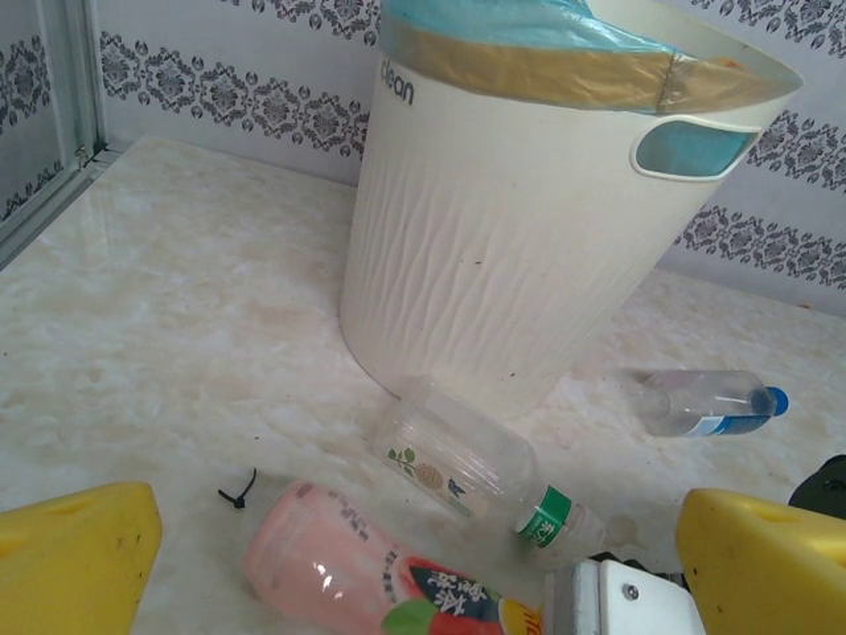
Q: If sunlight bounced off a mirror at the white-capped bottle near (463,457) and landed on the blue-capped bottle near (680,402), which way in the frame would the reflected light travel, right or left?
A: Right.
Q: Suppose something hits the blue-capped bottle near (680,402) on the side opposite the white-capped bottle near (463,457). Does the blue-capped bottle near (680,402) move right or left in the image?
A: Left.
